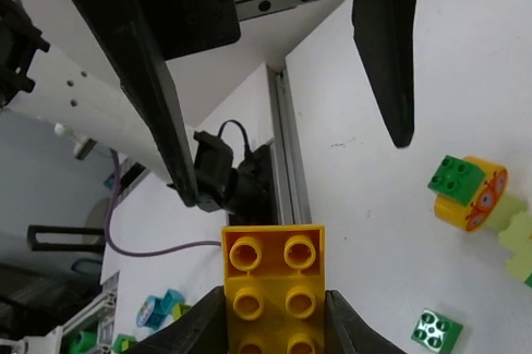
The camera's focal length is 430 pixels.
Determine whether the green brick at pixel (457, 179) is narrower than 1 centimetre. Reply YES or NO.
NO.
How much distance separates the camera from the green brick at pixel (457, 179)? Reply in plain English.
34.4 centimetres.
